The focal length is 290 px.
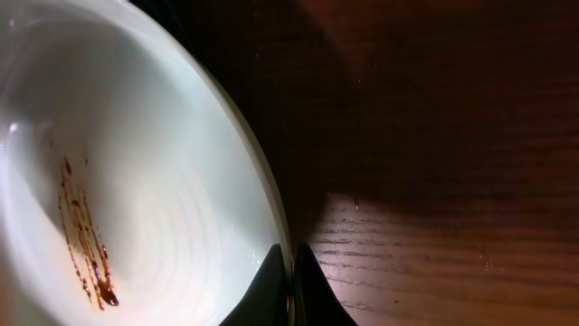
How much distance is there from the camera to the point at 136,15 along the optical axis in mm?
98

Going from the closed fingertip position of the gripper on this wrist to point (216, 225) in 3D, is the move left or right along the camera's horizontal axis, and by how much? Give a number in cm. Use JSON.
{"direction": "left", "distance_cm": 2.5}

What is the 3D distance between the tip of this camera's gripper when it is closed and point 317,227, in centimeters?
2.1

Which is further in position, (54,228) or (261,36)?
(54,228)

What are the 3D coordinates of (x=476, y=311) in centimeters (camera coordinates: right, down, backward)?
(6.5, 5.1, -10.0)

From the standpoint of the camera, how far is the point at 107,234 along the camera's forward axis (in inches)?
4.87

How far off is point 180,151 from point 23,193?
95 mm

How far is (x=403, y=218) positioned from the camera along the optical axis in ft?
0.331

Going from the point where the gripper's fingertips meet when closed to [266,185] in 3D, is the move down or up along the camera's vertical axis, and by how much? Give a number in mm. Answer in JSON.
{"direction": "up", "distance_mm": 27}

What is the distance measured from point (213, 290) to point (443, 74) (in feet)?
0.358

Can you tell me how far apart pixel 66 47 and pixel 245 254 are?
0.103m

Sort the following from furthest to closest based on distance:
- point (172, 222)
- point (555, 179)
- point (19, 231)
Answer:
point (19, 231) → point (172, 222) → point (555, 179)

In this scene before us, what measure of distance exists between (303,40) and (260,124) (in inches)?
1.28

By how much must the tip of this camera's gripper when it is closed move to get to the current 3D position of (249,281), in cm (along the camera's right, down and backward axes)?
(-1.3, 0.8, -1.0)

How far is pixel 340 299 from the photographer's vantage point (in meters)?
0.113

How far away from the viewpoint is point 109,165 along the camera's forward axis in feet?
0.377

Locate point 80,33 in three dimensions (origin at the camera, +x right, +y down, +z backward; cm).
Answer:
(-7.6, -4.7, -10.7)

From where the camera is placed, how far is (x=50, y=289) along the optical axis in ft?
0.470

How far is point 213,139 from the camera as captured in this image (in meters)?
0.099

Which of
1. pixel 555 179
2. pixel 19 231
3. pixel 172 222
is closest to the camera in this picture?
pixel 555 179

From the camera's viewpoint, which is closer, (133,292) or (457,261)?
(457,261)

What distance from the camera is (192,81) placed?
0.097 m

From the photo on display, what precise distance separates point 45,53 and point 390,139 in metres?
0.136

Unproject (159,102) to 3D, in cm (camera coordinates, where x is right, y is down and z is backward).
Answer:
(-4.4, -2.1, -10.2)

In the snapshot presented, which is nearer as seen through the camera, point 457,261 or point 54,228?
point 457,261

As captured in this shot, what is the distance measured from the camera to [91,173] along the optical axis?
11.9 cm

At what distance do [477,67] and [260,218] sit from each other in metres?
0.082
